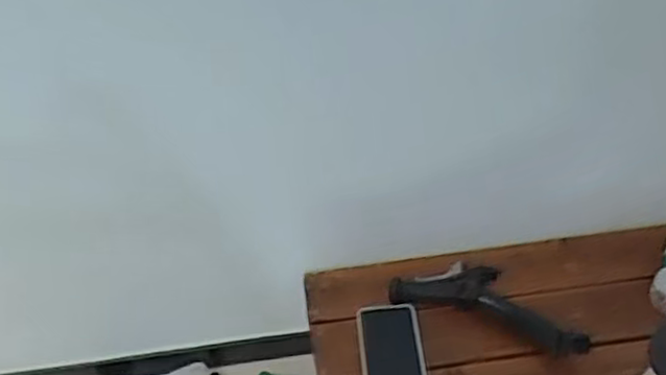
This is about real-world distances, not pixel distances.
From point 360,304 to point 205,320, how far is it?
0.270 metres

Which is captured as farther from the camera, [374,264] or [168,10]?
[374,264]

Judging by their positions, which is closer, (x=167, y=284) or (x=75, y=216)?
(x=75, y=216)

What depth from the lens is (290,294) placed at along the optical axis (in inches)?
45.36

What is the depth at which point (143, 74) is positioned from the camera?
77.9 centimetres

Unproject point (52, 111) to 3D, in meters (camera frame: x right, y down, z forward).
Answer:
(-0.313, -0.085, 0.838)

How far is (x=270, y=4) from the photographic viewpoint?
0.653 metres

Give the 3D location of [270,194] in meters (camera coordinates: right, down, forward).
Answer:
(-0.083, 0.010, 1.005)

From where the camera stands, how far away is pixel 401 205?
41.17 inches

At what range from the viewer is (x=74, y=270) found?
3.496ft

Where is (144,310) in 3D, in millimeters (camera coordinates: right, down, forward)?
(-286, 187, 1133)

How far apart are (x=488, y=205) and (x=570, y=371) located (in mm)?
250

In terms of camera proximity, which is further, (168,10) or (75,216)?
(75,216)

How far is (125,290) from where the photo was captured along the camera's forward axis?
1105mm

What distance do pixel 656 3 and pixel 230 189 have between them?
55.5cm

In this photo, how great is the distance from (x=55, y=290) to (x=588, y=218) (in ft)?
2.575

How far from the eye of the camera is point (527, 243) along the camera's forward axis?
3.661 ft

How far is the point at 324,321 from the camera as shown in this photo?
1.041 meters

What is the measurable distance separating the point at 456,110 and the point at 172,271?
0.480 meters

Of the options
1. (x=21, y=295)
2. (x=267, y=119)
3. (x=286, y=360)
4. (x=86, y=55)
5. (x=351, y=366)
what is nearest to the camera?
(x=86, y=55)

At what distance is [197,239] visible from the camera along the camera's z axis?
1060 millimetres

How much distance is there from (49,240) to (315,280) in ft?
1.229

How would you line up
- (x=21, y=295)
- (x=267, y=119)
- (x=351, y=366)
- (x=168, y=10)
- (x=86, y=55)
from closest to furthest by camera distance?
(x=168, y=10)
(x=86, y=55)
(x=267, y=119)
(x=351, y=366)
(x=21, y=295)
